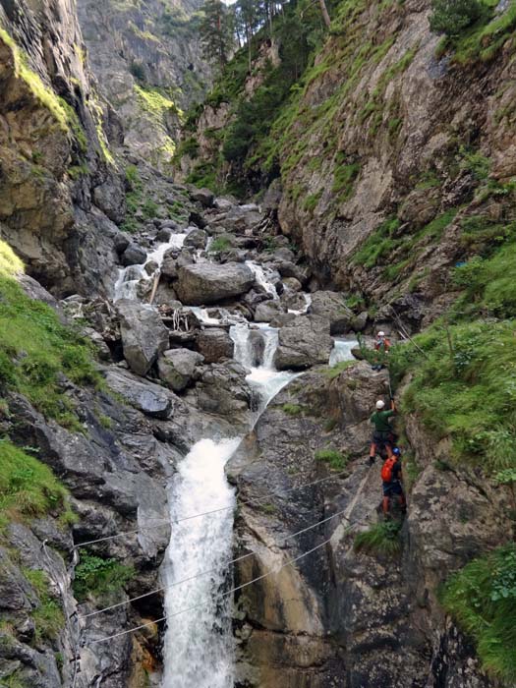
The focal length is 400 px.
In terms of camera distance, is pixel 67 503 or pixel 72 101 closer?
pixel 67 503

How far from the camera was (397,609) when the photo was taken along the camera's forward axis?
760 cm

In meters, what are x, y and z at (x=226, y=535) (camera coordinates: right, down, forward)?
(-0.84, 5.08, 10.73)

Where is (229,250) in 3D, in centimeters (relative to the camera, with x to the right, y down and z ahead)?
(-198, -654, 2814)

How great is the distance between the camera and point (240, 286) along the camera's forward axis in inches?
891

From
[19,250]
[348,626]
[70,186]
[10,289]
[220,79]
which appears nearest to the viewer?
[348,626]

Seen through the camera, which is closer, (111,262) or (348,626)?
(348,626)

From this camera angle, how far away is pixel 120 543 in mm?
9008

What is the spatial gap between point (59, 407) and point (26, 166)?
13200 millimetres

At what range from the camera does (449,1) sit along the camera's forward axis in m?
18.2

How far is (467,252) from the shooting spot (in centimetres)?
1448

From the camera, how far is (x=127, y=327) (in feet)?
53.6

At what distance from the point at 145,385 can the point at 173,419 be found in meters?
1.64

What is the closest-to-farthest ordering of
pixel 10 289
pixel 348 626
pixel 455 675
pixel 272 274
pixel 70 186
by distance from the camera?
pixel 455 675 → pixel 348 626 → pixel 10 289 → pixel 70 186 → pixel 272 274

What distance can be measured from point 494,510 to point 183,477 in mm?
8891

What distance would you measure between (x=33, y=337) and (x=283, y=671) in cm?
1013

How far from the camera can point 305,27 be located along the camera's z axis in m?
37.6

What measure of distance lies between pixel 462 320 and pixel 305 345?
307 inches

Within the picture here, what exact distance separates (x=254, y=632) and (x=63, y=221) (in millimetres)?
18285

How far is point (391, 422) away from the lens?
9516mm

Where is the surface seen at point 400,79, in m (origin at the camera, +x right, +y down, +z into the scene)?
(7.40, -13.75, 20.98)

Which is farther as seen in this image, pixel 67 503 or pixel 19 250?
pixel 19 250

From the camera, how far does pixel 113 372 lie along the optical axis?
1452cm
